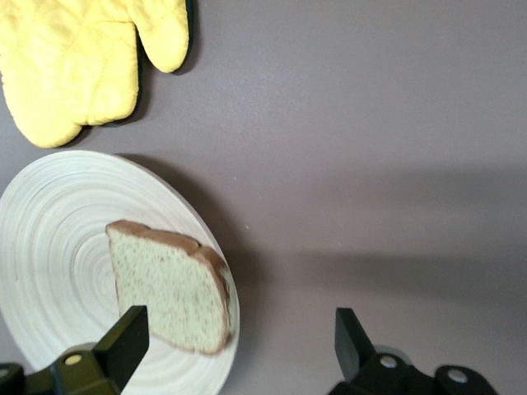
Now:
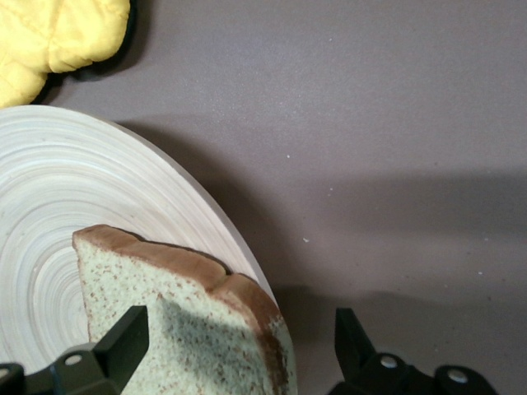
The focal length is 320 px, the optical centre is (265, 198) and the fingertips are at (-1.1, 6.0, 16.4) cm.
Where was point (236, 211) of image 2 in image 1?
[204, 210]
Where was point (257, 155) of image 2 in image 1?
[217, 177]
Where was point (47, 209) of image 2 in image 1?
[85, 210]
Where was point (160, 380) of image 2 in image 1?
[163, 308]
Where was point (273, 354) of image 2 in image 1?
[221, 284]
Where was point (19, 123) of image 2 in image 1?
[71, 160]
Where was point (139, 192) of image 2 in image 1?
[147, 200]
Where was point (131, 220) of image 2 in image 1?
[141, 216]
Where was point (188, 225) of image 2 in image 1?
[176, 219]
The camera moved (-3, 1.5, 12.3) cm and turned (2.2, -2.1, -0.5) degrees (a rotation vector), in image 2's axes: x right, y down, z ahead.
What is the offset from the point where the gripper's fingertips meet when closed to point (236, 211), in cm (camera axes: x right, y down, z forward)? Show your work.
Same point in image 1: (204, 210)
Lens distortion: small, but the point shifts too little to triangulate reliably
Depth ≈ 19.0 cm
Right of the camera = (x − centre x) × depth / focal length = (236 − 265) × 19.0 / 320 = -1.7 cm
Down from the camera = (y − centre y) × depth / focal length = (211 − 198) × 19.0 / 320 = 0.8 cm
From the fingertips = (right, down, depth) − fingertips = (-1.7, 0.8, 19.0) − (-1.1, 6.0, 16.4) = (-0.6, -5.2, 2.6) cm
Would closing now pinch that exact spot? no
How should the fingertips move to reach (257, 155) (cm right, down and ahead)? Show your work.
Same point in image 1: (217, 177)
Lens distortion: small
With the camera's turn undone = (217, 177) rotated by (-2.2, 2.1, 0.5) degrees = (229, 189)
Shift in y = 189 − 155 = 34 px
Pixels from centre = 189 − 198 = -9 px
Depth = (focal length × move down − pixels from centre × move ahead) / shift = (320 × 1.5 − (-9) × 12.3) / 34 = (480 − (-110.7)) / 34 = 590.7 / 34 = 17.4 cm
Right of the camera = (x − centre x) × depth / focal length = (257 − 265) × 17.4 / 320 = -0.4 cm
Down from the camera = (y − centre y) × depth / focal length = (155 − 198) × 17.4 / 320 = -2.3 cm
From the fingertips = (right, down, depth) − fingertips = (-0.4, -2.3, 17.4) − (-1.1, 6.0, 16.4) = (0.7, -8.3, 1.0) cm
Would closing now pinch that exact spot? no
